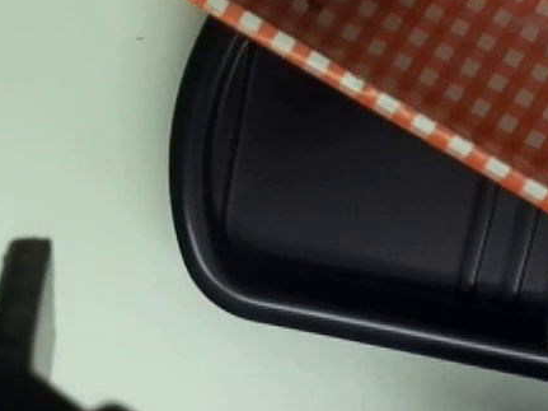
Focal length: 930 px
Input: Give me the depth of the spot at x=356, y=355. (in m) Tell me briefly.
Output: The depth is 0.424 meters.
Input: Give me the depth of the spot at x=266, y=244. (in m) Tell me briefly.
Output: The depth is 0.409 meters.
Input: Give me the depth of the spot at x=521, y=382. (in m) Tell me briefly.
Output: The depth is 0.425 meters.
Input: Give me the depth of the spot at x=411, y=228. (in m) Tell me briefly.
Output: The depth is 0.406 meters.
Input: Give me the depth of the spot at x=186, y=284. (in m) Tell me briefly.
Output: The depth is 0.417 meters.
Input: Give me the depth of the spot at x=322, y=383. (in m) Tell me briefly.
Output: The depth is 0.427 meters.
